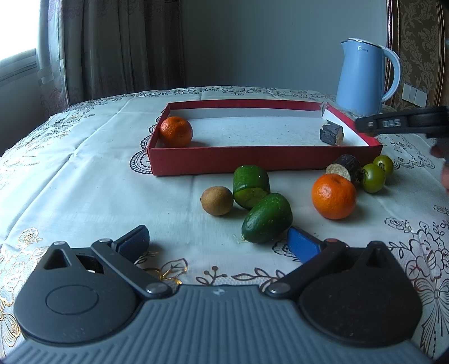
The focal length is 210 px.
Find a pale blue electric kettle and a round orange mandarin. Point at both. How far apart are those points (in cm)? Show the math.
Pale blue electric kettle: pixel (364, 78), depth ≈ 43.8 cm
Round orange mandarin: pixel (176, 132), depth ≈ 25.2 cm
Difference in the image plane ≈ 51.7 cm
Depth difference = 43.8 - 25.2 = 18.6 cm
Total distance = √(difference in the image plane² + depth difference²) = √(51.7² + 18.6²) = 54.9 cm
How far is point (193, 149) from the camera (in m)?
0.206
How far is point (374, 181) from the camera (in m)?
0.188
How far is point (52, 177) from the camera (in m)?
0.222
